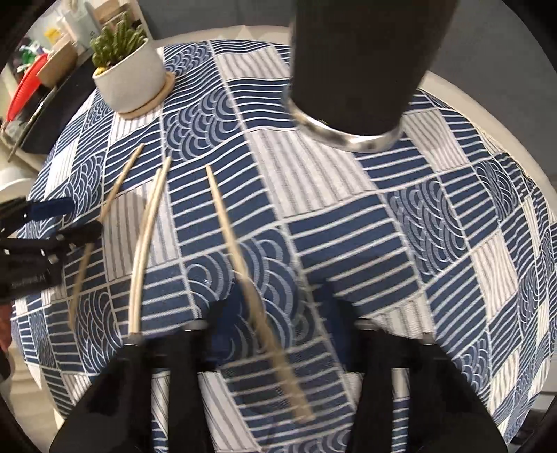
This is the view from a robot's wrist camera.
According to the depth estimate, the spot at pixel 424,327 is 11.6cm from the camera.
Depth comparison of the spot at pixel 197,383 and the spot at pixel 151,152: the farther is the spot at pixel 151,152.
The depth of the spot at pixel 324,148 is 15.5cm.
